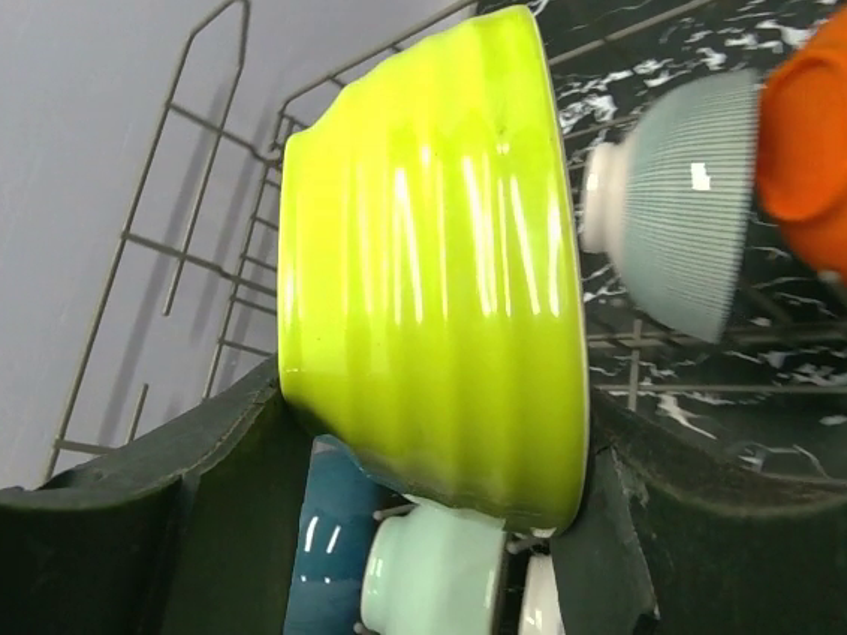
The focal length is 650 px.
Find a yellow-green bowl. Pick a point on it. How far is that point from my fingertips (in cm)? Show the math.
Where the fingertips would meet: pixel (423, 359), depth ≈ 14.9 cm
Yellow-green bowl: pixel (434, 349), depth ≈ 9.5 cm
Forward = object depth − fingertip depth = 9.5 − 14.9 = -5.4 cm
Right of the fingertips ≈ 0.2 cm
Down from the fingertips ≈ -0.8 cm
Distance = √(forward² + right² + down²) = √((-5.4)² + 0.2² + (-0.8)²) = 5.5 cm
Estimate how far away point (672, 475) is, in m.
0.08
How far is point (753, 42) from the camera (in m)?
0.40
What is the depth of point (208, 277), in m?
0.42
